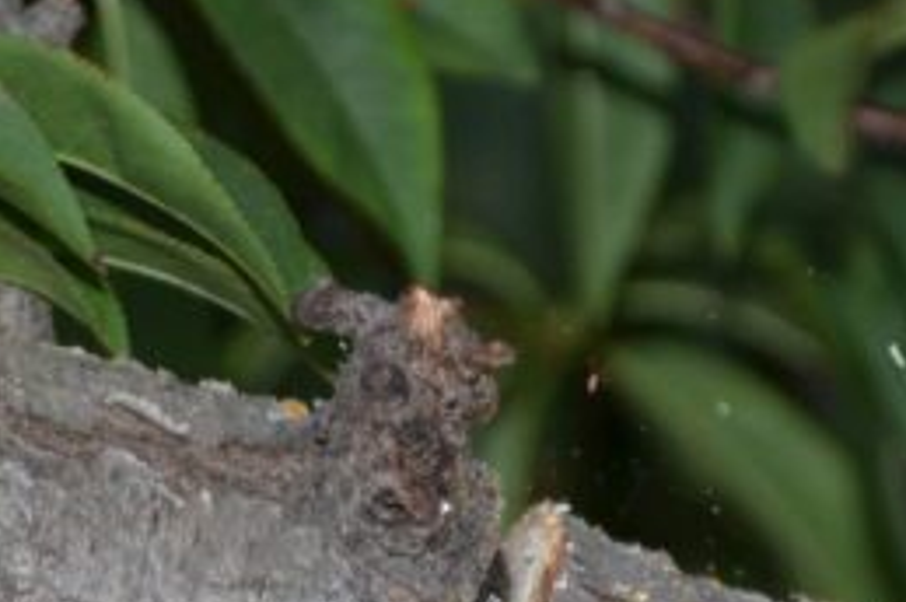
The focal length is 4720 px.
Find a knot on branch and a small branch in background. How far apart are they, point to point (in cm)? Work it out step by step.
Knot on branch: pixel (404, 400), depth ≈ 64.7 cm
Small branch in background: pixel (865, 113), depth ≈ 89.2 cm
Gap across the image ≈ 10.3 cm
Depth gap = 89.2 - 64.7 = 24.5 cm
Total distance = sqrt(gap across the image^2 + depth gap^2) = sqrt(10.3^2 + 24.5^2) = 26.6 cm
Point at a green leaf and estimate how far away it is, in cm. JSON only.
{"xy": [306, 22], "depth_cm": 78.1}
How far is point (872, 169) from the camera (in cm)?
92.4
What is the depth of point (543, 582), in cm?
67.4
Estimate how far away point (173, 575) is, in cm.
64.5
